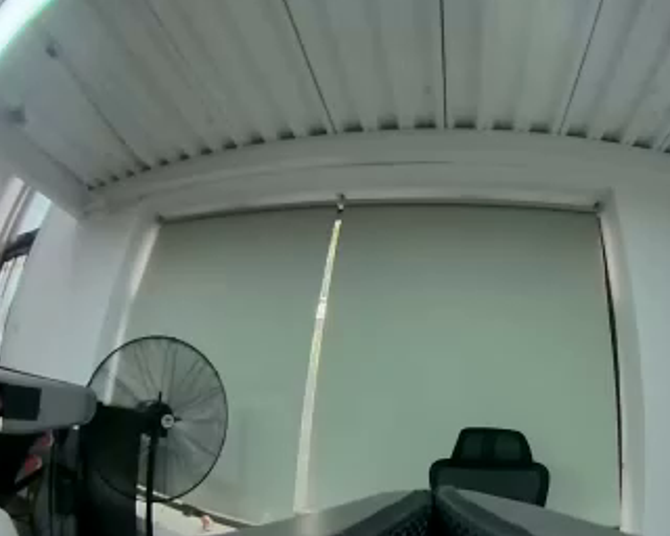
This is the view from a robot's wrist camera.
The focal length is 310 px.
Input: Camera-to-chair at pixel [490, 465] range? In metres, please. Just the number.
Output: 1.11
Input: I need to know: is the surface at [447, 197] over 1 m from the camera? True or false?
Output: True
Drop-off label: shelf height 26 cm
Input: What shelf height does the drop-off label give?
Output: 26 cm
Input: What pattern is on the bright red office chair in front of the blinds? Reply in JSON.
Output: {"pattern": null, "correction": "The office chair in front of the blinds is black, not bright red, and no printed pattern is visible on it."}
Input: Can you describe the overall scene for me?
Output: This is an indoor space seen from a low angle, with white walls and a ribbed ceiling overhead. Large pale blinds cover the wide window area at the back, with a strip of light showing between them. A round fan stands on the left, and the top of an office chair shows at the lower right.
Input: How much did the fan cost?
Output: I can't tell the fan's price from a photo.
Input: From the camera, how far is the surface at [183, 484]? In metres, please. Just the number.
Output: 1.49
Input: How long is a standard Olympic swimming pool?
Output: A standard Olympic swimming pool is 50 metres long.
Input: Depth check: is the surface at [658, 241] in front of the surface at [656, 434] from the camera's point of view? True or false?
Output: False
